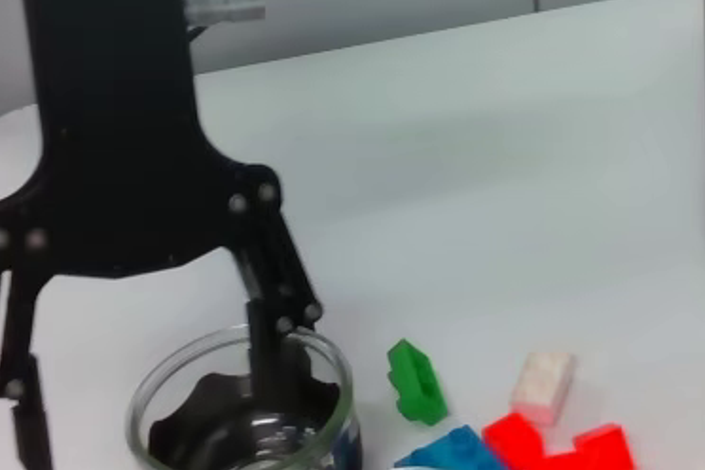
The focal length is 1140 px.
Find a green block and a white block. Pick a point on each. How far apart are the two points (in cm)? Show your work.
Green block: at (421, 402), depth ≈ 42.3 cm
White block: at (541, 393), depth ≈ 42.1 cm
Offset across the image ≈ 4.4 cm
Depth offset = 42.3 - 42.1 = 0.2 cm
Total distance = √(offset across the image² + depth offset²) = √(4.4² + 0.2²) = 4.4 cm
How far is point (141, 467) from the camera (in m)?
0.367
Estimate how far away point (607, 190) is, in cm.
54.2
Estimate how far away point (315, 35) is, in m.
0.727
